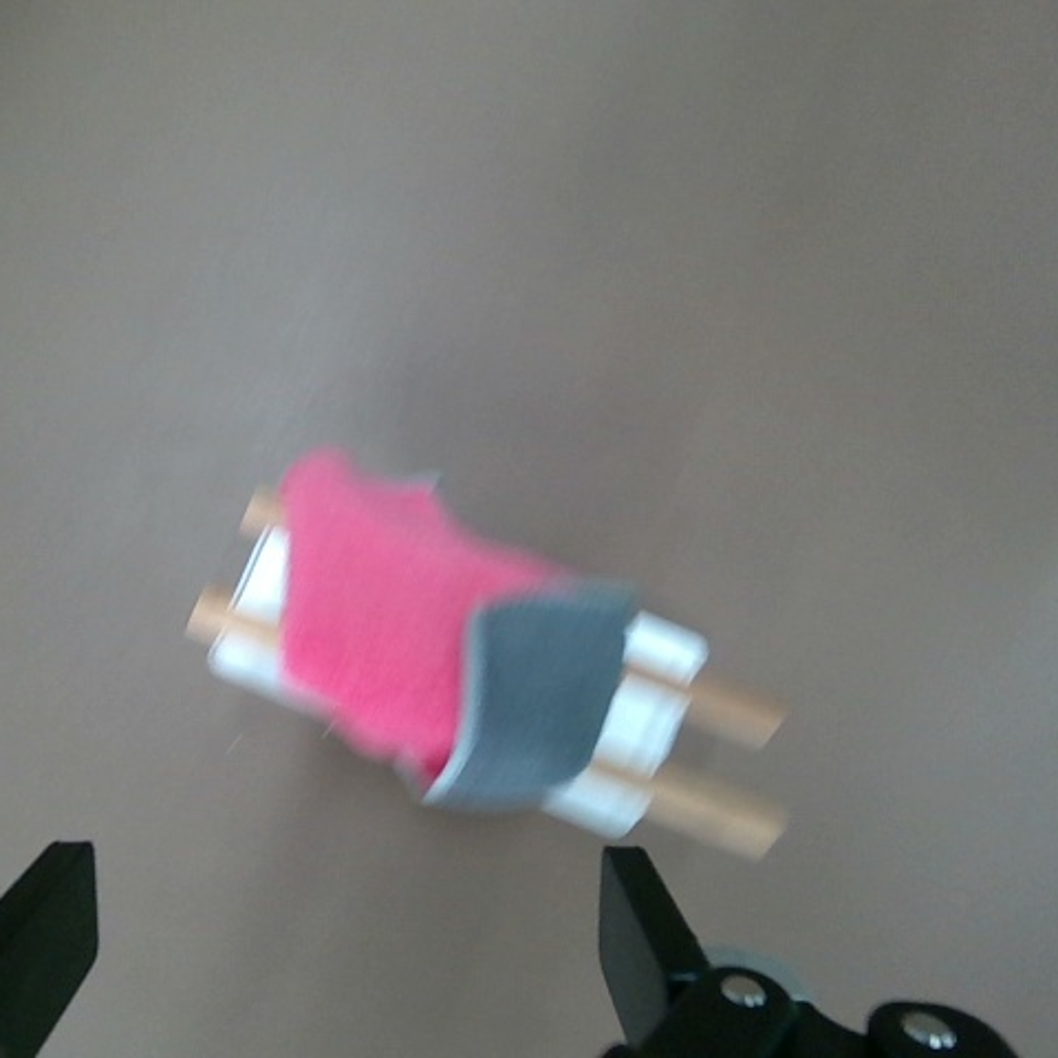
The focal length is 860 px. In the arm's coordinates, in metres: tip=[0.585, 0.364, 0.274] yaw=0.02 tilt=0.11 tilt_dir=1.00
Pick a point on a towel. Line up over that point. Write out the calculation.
Towel: pixel (382, 607)
Spot straight below the gripper: (356, 712)
Error right in the image ≈ 0.011 m
Error up in the image ≈ 0.038 m
Image right, in the arm's axes = (cos(yaw), sin(yaw)) = (cos(0.02), sin(0.02)) = (1.000, 0.020)
Image up, in the arm's axes = (-sin(yaw), cos(yaw)) = (-0.020, 1.000)
Move = error right × image right + error up × image up = 0.011 × (1.000, 0.020) + 0.038 × (-0.020, 1.000) = (0.010, 0.038) m
Goal = tip + move = (0.585, 0.364) + (0.010, 0.038) = (0.595, 0.402) m
Distance to move = √(0.010² + 0.038²) = 0.039 m
Lined up before the move (within 0.02 m)? 0.039 ≥ 0.02, so no
